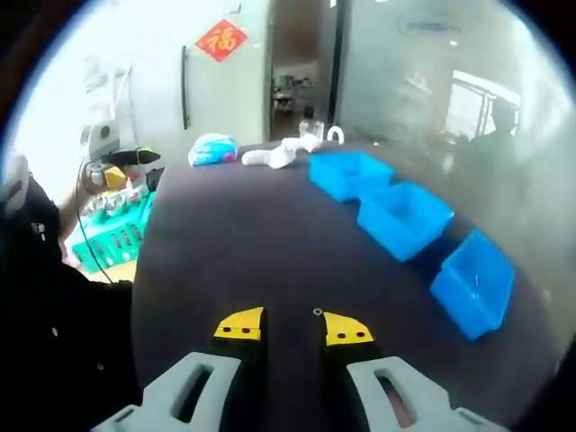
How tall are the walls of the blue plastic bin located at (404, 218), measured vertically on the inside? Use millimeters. 47 mm
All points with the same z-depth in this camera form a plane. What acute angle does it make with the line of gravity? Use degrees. 37 degrees
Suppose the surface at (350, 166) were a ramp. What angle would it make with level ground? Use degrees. 68 degrees
